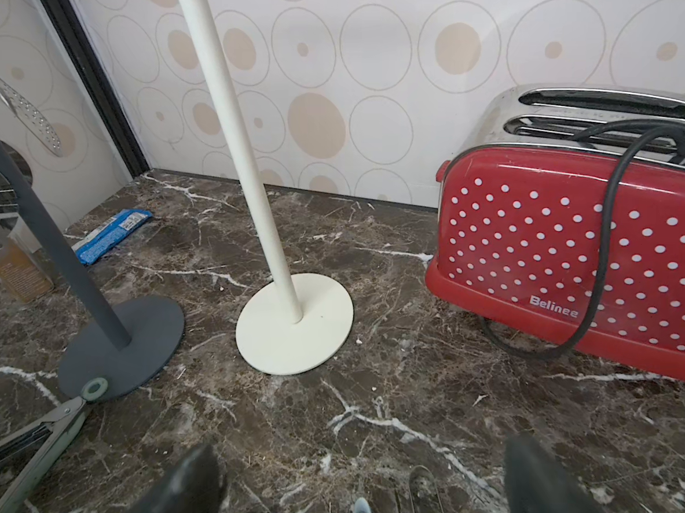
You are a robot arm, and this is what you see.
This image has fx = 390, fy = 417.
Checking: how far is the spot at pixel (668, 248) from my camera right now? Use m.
About 0.282 meters.
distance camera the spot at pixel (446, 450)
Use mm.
Approximately 342 millimeters.
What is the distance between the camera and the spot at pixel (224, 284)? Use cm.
Somewhere near 53.5 centimeters.
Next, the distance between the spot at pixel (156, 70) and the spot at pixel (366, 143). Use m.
Roughly 0.400 meters in a straight line.
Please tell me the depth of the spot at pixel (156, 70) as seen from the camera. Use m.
The camera is 0.692 meters from the spot at pixel (156, 70).
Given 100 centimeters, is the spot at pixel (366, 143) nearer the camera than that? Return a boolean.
true
